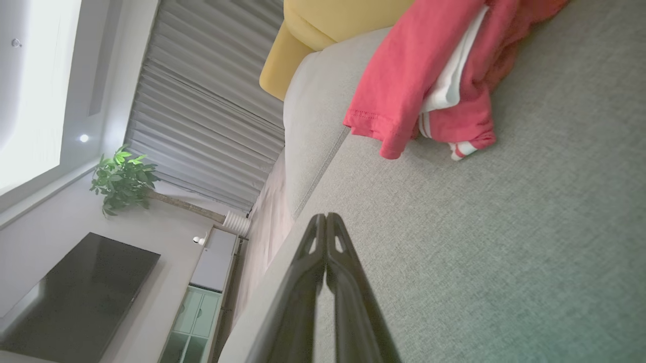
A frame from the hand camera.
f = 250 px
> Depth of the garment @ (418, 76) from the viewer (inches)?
6.5 inches
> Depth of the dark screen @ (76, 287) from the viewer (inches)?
77.5 inches
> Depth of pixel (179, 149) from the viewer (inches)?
145.3 inches
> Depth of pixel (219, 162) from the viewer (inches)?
152.6 inches
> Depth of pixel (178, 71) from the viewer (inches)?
125.3 inches
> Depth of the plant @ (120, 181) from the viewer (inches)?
115.1 inches
